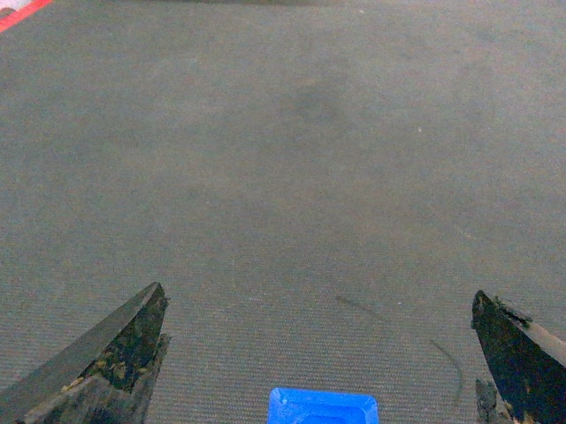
> Measure how far pixel [436, 341] and pixel [317, 24] are from each other.
(A) 0.63 metres (B) 1.37 metres
(A)
> Tell me the distance from the viewpoint to pixel [416, 336].
(A) 0.14 metres (B) 0.76 metres (C) 0.43 metres (D) 0.25 metres
(D)
> From the camera, how far is pixel [487, 290]?
(A) 0.19 metres (B) 0.27 metres (C) 0.13 metres
(B)
> I'd like to know the distance between pixel [369, 178] and pixel [416, 336].
(A) 0.09 metres (B) 0.05 metres (C) 0.17 metres (D) 0.31 metres
(C)
> distance camera pixel [436, 341]
(A) 0.24 metres (B) 0.06 metres (C) 0.12 metres (D) 0.03 metres
(A)
> how far is pixel [441, 338] from pixel [487, 290] in real life
(A) 0.06 metres (B) 0.13 metres
(A)
> how far away is pixel [124, 288] from the camera in this shot
(A) 1.13 metres (B) 0.55 metres (C) 0.13 metres (D) 0.27 metres
(D)
> Looking at this photo, what's the depth of pixel [369, 178]?
(A) 0.70 metres (B) 0.19 metres (C) 0.36 metres
(C)
